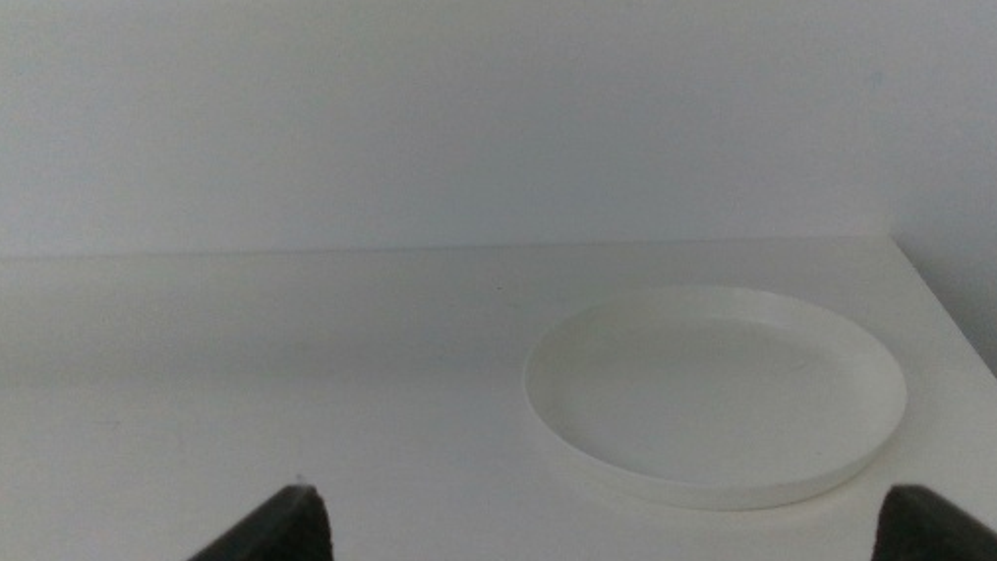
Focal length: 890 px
Which way should the end effector shift to line up with the white bowl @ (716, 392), left or right? Return JSON.
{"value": "right"}
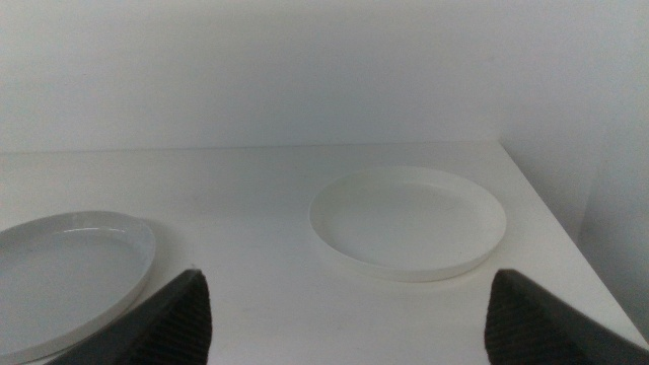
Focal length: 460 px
Which way should the end effector shift to line up with the white bowl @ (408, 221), left or right? Return JSON.
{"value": "right"}
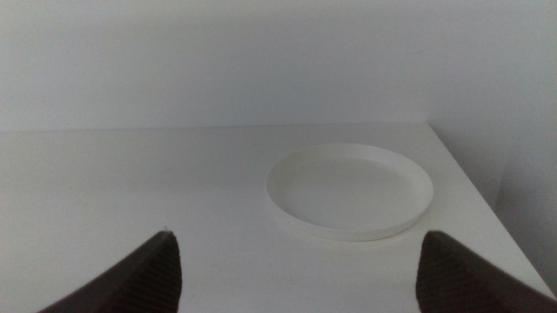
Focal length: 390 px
Which way should the end effector shift to line up with the white bowl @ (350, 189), left or right? Return JSON.
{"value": "right"}
